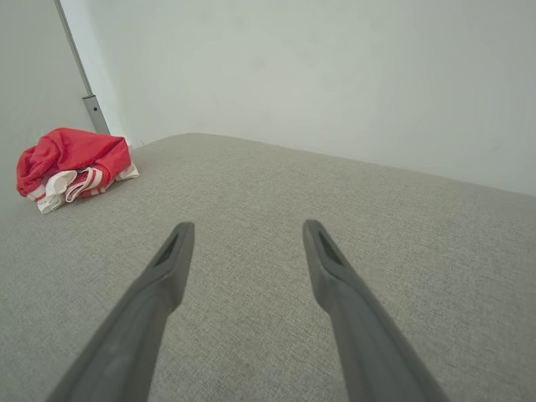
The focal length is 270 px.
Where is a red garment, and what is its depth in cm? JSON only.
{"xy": [70, 149], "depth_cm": 37.5}
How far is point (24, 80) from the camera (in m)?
0.778
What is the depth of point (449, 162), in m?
0.462
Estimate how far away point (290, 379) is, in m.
0.154
